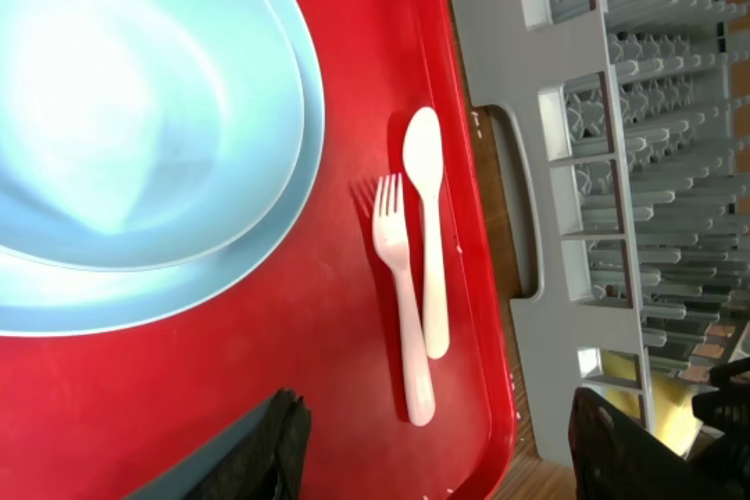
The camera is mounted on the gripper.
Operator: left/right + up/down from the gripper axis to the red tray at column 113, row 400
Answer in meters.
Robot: Shift 0.129 m to the left and 0.059 m down.
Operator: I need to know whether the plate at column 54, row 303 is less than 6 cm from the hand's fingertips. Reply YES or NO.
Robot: NO
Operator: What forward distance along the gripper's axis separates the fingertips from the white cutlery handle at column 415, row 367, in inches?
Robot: The white cutlery handle at column 415, row 367: 5.8 in.
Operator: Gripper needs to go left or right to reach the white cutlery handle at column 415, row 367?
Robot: Hmm, left.
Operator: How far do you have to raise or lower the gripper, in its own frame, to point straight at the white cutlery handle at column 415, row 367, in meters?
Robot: It's 0.115 m down in the gripper's frame.
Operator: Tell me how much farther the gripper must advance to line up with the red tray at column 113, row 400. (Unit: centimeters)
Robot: Looks like 6.2 cm.
